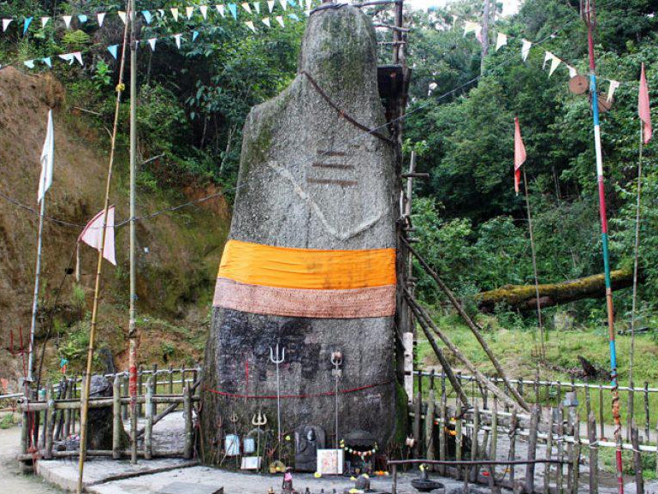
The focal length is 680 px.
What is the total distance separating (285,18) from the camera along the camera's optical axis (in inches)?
565

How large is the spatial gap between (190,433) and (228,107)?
11.9 metres

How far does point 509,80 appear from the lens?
86.4 ft

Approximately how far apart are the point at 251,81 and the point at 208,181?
298cm

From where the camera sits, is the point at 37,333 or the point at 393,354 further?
the point at 37,333

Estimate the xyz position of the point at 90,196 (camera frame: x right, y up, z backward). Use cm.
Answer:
(-577, 122, -1638)

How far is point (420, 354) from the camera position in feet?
55.9

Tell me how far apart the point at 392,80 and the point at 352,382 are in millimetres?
4139

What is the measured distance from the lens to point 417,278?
22.4m

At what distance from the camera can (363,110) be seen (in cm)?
874

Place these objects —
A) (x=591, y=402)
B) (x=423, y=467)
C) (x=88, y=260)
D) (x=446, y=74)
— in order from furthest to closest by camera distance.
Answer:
(x=446, y=74) → (x=88, y=260) → (x=591, y=402) → (x=423, y=467)

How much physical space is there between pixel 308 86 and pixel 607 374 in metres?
9.25

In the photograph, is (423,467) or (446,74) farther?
(446,74)

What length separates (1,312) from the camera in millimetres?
13972

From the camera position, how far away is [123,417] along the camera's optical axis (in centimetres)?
1120

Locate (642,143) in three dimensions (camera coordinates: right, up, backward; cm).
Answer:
(321, 106, -705)

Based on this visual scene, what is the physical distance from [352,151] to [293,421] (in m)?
3.39

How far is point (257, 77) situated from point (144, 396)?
1193cm

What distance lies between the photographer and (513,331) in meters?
18.2

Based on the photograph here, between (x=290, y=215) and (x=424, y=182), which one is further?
(x=424, y=182)

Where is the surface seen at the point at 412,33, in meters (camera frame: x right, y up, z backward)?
(3.98, 10.11, -32.45)

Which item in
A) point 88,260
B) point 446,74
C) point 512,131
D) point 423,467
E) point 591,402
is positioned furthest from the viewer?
point 446,74

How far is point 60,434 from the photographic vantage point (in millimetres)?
8960
